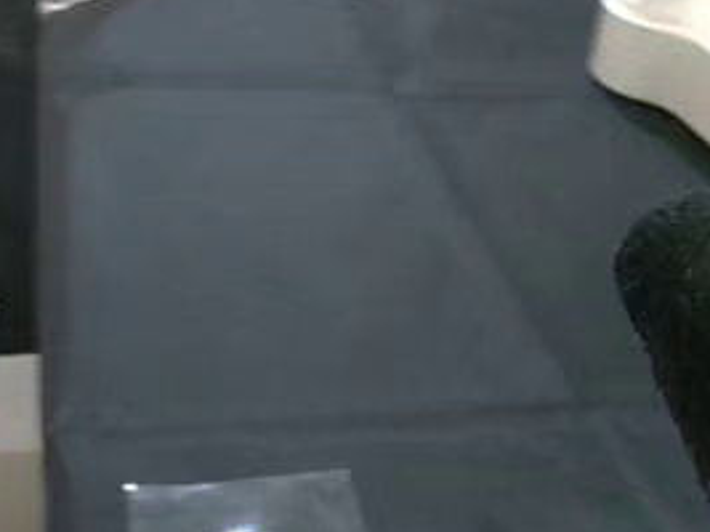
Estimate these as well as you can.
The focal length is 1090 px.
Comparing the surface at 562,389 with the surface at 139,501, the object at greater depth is the surface at 562,389.
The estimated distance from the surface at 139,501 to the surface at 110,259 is 99 mm.
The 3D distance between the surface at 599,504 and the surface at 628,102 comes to 233 mm.
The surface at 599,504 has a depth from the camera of 277 mm.
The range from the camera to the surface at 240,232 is 353 mm.
